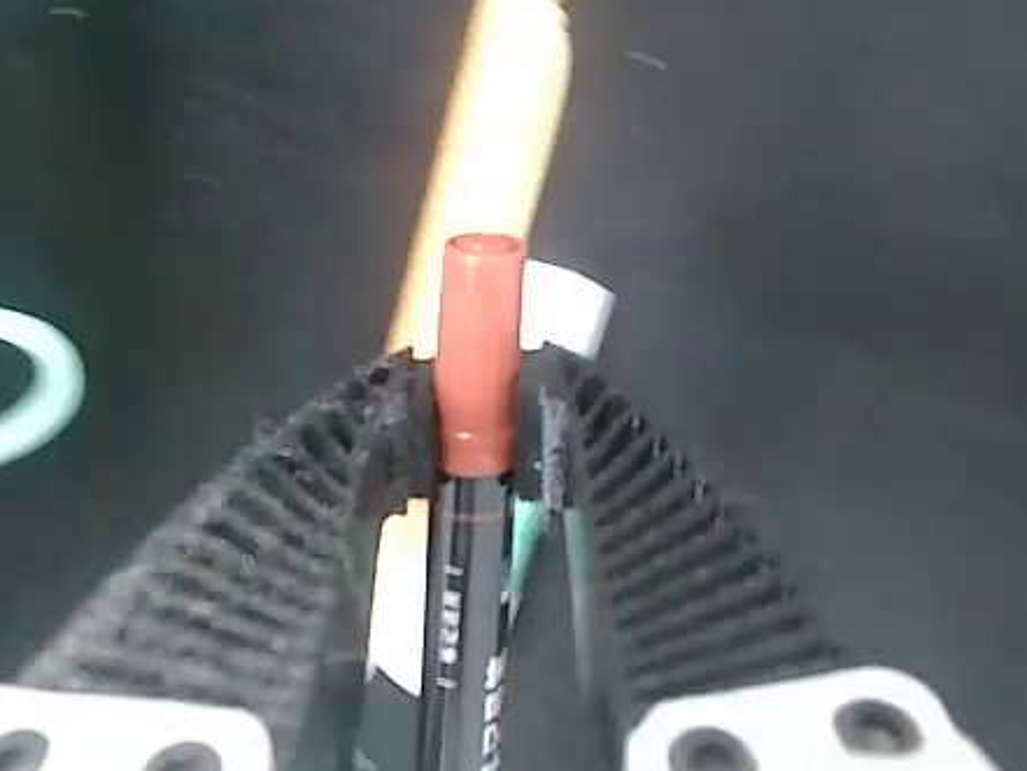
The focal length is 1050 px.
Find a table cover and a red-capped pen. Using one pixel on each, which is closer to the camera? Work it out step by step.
Table cover: at (930, 47), depth ≈ 21.4 cm
Red-capped pen: at (476, 315), depth ≈ 12.9 cm
Depths: 12.9 < 21.4
Closer to the camera: red-capped pen
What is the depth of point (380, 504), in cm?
11.2
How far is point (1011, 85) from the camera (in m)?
0.216
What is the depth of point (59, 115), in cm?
20.0
